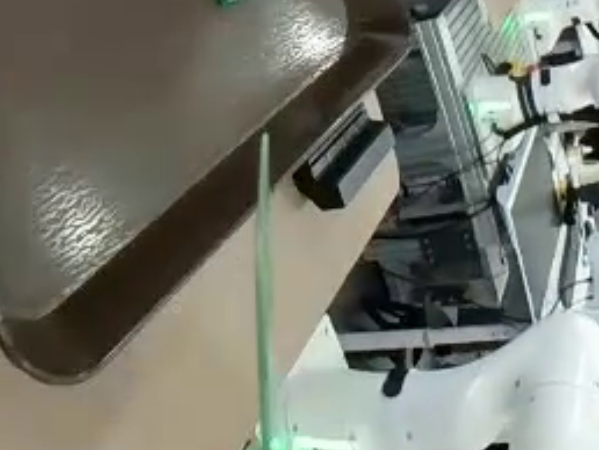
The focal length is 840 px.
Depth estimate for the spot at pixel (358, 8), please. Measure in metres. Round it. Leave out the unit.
0.57
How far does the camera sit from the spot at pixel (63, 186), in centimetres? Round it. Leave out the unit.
36
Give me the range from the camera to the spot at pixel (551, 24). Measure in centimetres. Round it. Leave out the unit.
264
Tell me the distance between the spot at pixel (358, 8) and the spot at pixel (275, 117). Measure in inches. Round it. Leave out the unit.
5
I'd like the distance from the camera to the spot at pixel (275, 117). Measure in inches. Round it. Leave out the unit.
19
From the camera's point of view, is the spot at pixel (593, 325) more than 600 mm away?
yes
